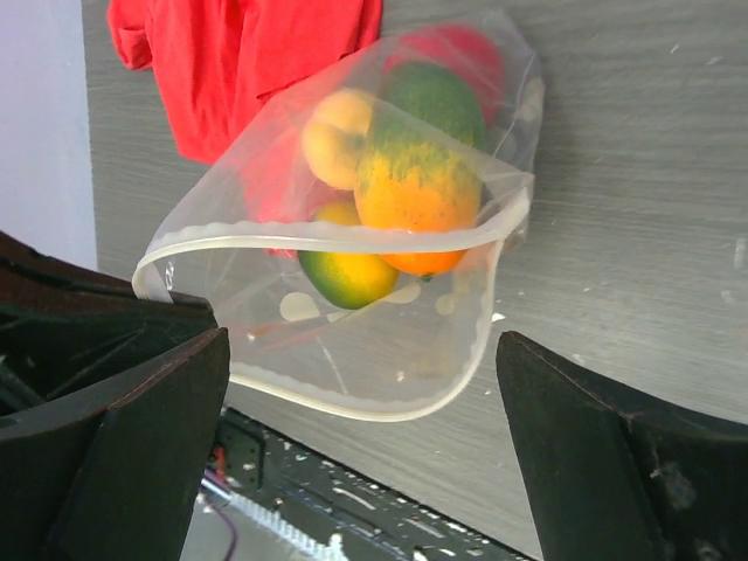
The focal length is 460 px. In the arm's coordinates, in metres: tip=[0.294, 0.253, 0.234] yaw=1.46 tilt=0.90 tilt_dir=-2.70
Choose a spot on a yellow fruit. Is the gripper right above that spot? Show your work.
Yellow fruit: at (352, 279)
Spot straight below the gripper: (533, 274)
Gap right in the picture: about -0.088 m
Gap up in the picture: about 0.001 m
Picture right, in the arm's axes = (cos(yaw), sin(yaw)) = (cos(1.46), sin(1.46)) = (0.111, 0.994)
Picture up, in the arm's axes = (-sin(yaw), cos(yaw)) = (-0.994, 0.111)
Move = gap right * picture right + gap up * picture up = -0.088 * (0.111, 0.994) + 0.001 * (-0.994, 0.111) = (-0.011, -0.087) m
Goal = tip + move = (0.294, 0.253) + (-0.011, -0.087) = (0.283, 0.166) m
Length of the move = sqrt((-0.011)^2 + (-0.087)^2) = 0.088 m
Lined up (within 0.02 m)? 0.088 >= 0.02, so no
